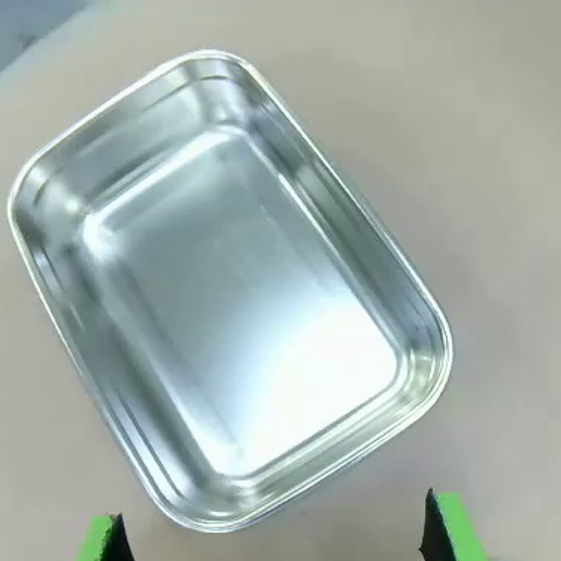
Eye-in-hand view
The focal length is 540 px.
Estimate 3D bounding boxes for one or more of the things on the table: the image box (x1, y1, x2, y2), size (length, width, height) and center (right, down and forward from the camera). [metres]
silver metal tray: [9, 51, 452, 531], [0.193, 0.137, 0.048], [-0.030, 0.002, 0.237] m

